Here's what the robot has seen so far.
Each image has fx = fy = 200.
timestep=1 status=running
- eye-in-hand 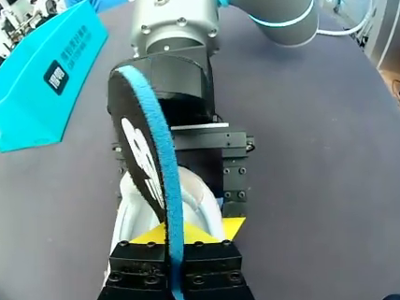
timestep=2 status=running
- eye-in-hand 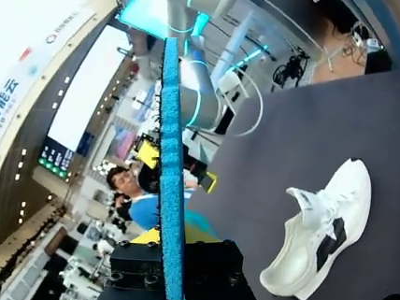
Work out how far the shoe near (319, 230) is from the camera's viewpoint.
About 25.8 cm

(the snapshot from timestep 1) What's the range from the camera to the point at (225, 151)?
About 15.9 cm

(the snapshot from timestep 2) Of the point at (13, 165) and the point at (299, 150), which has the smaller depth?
The point at (299, 150)

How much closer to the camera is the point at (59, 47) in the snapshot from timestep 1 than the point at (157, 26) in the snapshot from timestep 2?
105.8 cm

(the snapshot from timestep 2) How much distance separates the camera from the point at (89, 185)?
About 627.5 cm

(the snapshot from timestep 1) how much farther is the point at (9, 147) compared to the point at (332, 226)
About 12.5 cm

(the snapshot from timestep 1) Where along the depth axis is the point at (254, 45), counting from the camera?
About 32.7 cm

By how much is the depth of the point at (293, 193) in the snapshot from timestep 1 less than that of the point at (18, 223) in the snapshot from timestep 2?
487.0 cm

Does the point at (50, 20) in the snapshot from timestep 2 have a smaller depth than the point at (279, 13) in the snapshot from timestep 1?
No

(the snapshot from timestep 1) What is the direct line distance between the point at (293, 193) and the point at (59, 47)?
About 45.7 cm

